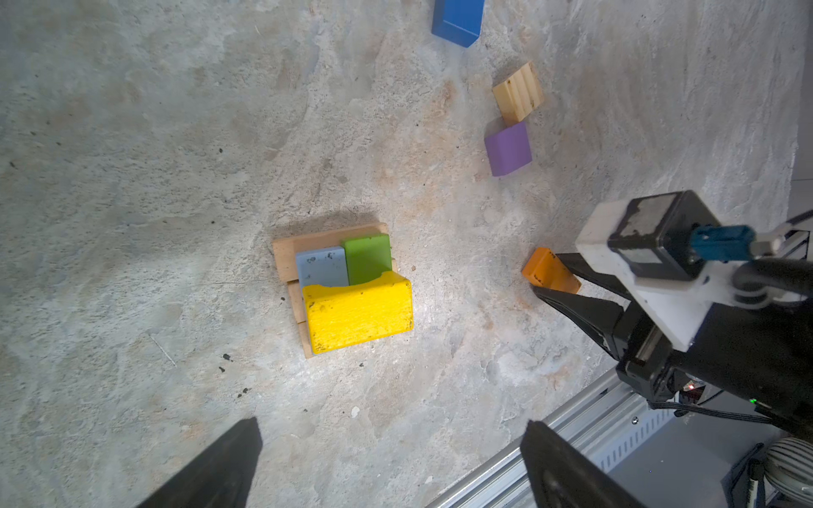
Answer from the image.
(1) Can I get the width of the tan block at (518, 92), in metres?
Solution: 0.034 m
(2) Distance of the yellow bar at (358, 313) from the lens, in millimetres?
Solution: 151 mm
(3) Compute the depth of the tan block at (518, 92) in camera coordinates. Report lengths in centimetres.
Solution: 21.5 cm
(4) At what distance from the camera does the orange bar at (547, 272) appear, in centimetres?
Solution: 25.8 cm
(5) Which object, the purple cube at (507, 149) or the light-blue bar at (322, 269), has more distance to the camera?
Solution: The purple cube
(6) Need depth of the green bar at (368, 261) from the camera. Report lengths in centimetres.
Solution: 18.0 cm
